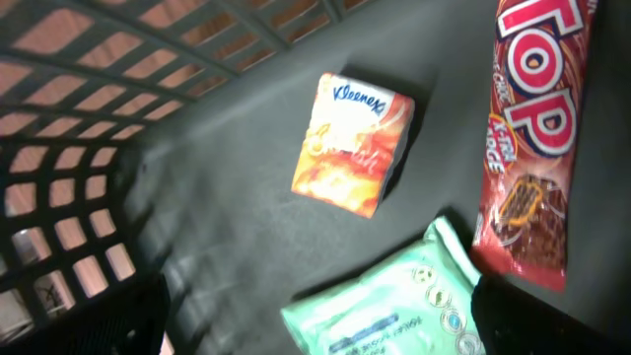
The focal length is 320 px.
Going 0.06 meters along the direction the fingers point: short of the orange Kleenex tissue pack near (351,145) still? Reply YES or NO.
YES.
Going 0.2 meters along the direction the fingers point: short of the red Top chocolate bar still? Reply YES or NO.
NO.
Going 0.03 meters along the direction the fingers point: short of the mint-green wipes pack near (395,311) still? Reply YES or NO.
YES.
Give the two-axis move, ignoring depth, that centers the gripper on the red Top chocolate bar. Give it in metres.
Lining up the fingers on the red Top chocolate bar means moving them 0.113 meters right and 0.017 meters up.
For the fingers to point straight at the mint-green wipes pack near (395,311), how much horizontal and vertical travel is needed, in metres?
Centering the claw on the mint-green wipes pack near (395,311) means moving it 0.046 meters right and 0.080 meters down.
Would the tool's pointing direction hit within 0.037 meters of the orange Kleenex tissue pack near (351,145)? Reply YES or NO.
YES.
